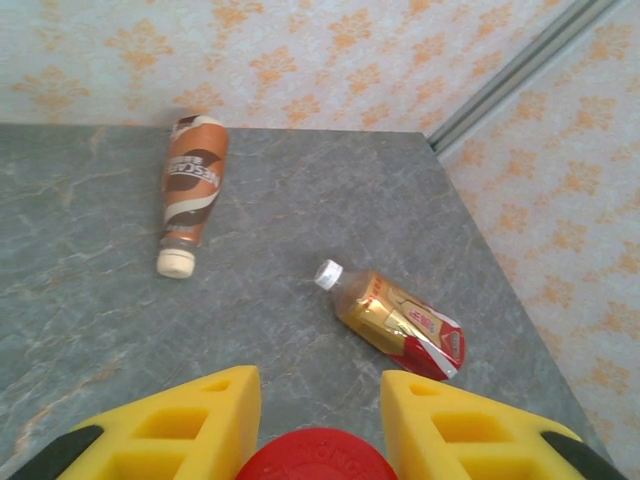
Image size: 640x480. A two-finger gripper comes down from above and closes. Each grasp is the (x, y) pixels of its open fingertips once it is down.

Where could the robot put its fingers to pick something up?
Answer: [[149, 185], [225, 206]]

